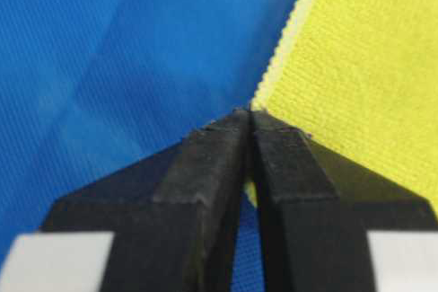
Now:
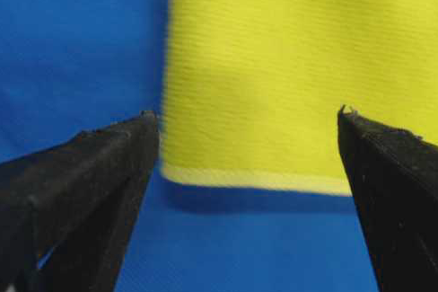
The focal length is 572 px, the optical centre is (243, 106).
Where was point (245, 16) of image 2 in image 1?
out of view
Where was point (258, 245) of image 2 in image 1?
out of view
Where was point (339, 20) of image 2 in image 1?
out of view
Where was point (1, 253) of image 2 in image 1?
on the gripper
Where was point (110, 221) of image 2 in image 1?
on the gripper
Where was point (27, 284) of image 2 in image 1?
on the gripper
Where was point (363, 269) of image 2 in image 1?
out of view
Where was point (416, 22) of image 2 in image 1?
out of view
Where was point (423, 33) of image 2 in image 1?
out of view
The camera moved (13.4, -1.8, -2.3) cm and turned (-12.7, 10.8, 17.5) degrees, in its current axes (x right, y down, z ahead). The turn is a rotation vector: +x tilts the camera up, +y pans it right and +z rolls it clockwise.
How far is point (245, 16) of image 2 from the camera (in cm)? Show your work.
Match in image 1: out of view, so can't triangulate
Estimated depth ≈ 19.1 cm
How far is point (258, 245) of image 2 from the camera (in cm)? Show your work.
Match in image 1: out of view, so can't triangulate
Estimated depth ≈ 19.7 cm
